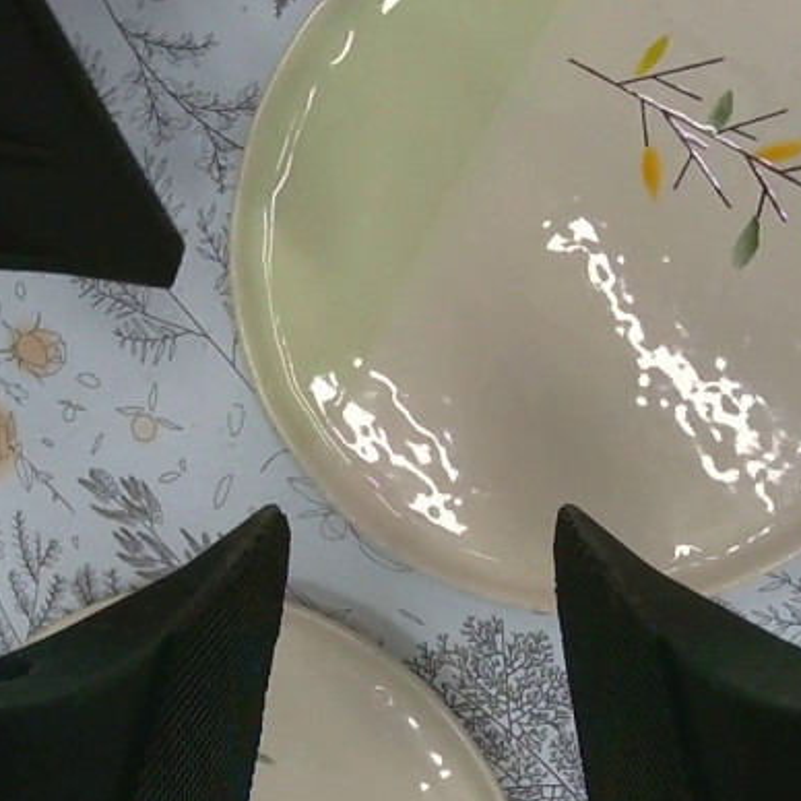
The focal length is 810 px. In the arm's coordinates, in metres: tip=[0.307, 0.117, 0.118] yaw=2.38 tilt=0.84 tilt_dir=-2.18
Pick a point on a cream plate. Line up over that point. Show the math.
Cream plate: at (612, 219)
Going straight down, the gripper lands at: (480, 465)
Error right in the picture ≈ 0.039 m
Error up in the picture ≈ 0.074 m
Picture right, in the arm's axes = (cos(yaw), sin(yaw)) = (cos(2.38), sin(2.38)) = (-0.724, 0.690)
Picture up, in the arm's axes = (-sin(yaw), cos(yaw)) = (-0.690, -0.724)
Move = error right × picture right + error up × picture up = 0.039 × (-0.724, 0.690) + 0.074 × (-0.690, -0.724) = (-0.079, -0.027) m
Goal = tip + move = (0.307, 0.117) + (-0.079, -0.027) = (0.228, 0.090) m
Length of the move = √((-0.079)² + (-0.027)²) = 0.083 m
Lined up to begin with (within 0.02 m)? 0.083 ≥ 0.02, so no
